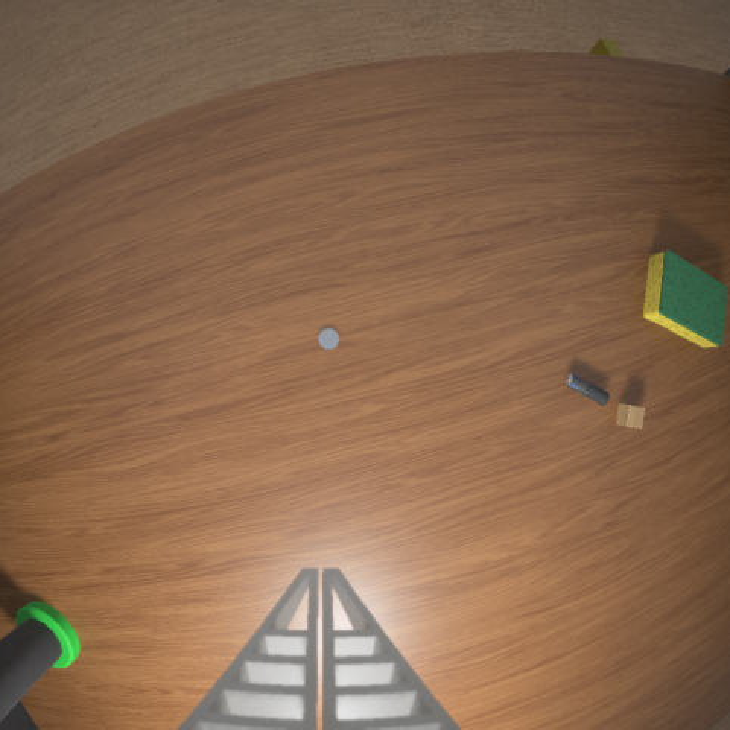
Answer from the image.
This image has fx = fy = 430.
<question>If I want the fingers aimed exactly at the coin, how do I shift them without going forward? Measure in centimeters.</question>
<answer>Right by 0.6cm, up by 0.1cm.</answer>
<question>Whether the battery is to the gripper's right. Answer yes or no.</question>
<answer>Yes.</answer>
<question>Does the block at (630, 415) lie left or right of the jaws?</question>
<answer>Right.</answer>
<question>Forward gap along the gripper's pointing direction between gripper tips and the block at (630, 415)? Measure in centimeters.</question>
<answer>25.1cm.</answer>
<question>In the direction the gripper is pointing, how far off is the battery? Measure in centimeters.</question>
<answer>26.7cm.</answer>
